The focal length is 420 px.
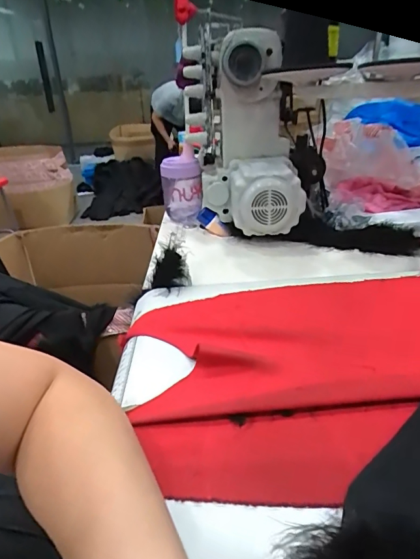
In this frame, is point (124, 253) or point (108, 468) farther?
point (124, 253)

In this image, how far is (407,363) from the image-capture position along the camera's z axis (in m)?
0.40

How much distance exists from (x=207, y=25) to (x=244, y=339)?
62.3 cm

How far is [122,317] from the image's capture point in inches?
36.67

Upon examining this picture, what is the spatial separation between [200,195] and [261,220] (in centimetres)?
18.4

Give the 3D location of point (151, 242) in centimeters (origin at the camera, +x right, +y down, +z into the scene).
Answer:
(-20.2, -13.0, 146.3)

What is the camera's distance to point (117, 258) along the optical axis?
157.5 cm

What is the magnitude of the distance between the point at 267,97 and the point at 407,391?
0.56 m

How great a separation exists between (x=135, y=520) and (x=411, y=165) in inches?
32.11

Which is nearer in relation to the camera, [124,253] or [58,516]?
[58,516]

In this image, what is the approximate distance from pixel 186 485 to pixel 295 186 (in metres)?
0.50

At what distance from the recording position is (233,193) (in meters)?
0.71

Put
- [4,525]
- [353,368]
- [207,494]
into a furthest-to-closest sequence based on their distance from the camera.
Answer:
[4,525]
[353,368]
[207,494]

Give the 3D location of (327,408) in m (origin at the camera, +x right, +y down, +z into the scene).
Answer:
(0.099, 0.109, 0.356)

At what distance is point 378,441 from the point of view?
32.4 cm

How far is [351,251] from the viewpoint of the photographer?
0.69 m

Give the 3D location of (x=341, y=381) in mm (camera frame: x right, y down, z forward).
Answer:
(116, 90, 373)

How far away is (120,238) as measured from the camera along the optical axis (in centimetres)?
155.0

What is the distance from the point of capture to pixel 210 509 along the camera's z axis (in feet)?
0.94

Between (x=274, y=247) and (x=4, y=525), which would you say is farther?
(x=274, y=247)

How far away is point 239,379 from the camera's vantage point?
0.40 meters

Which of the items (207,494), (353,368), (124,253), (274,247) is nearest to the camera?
(207,494)
